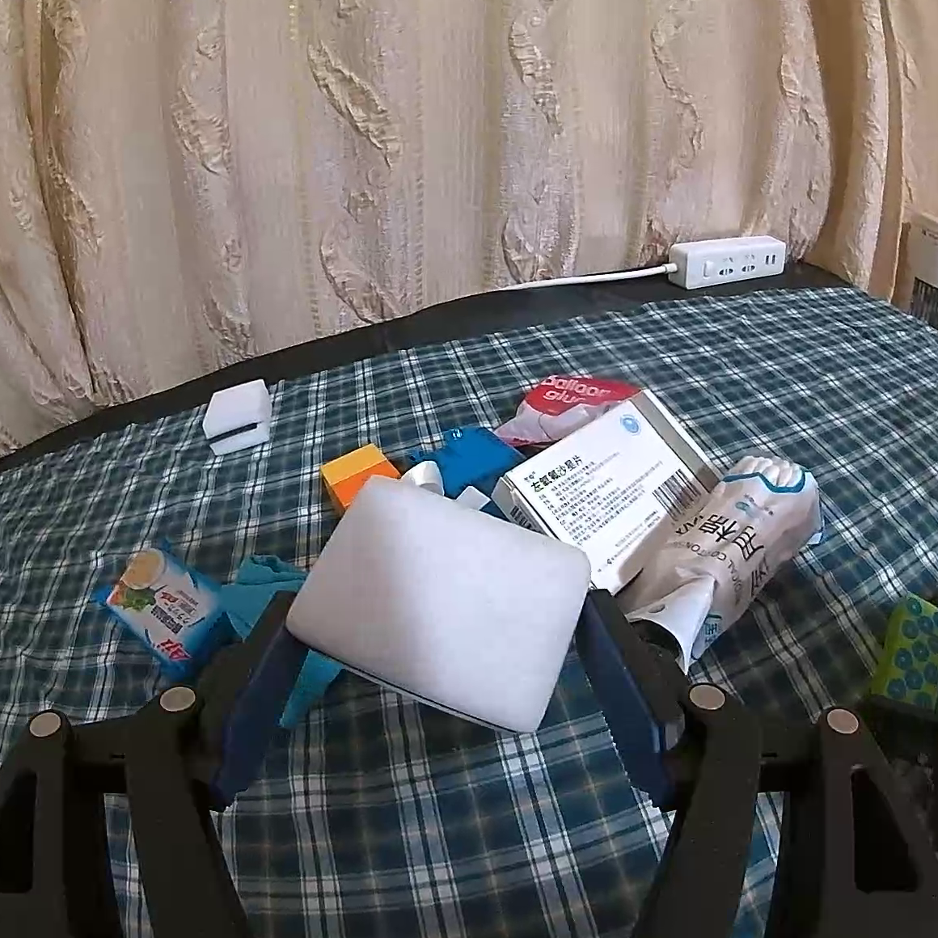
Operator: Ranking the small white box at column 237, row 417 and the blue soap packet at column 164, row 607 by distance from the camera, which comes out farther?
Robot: It's the small white box.
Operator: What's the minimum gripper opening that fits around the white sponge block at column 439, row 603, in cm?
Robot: Something like 5.8 centimetres.
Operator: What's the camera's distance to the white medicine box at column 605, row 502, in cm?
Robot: I'd estimate 19.4 centimetres.
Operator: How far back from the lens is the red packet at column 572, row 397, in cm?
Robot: About 28.4 centimetres.
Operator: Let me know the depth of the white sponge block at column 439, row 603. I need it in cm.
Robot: The depth is 10.3 centimetres.
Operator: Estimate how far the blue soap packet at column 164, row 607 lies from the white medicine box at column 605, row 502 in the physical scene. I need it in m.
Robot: Around 0.202 metres, point to point.
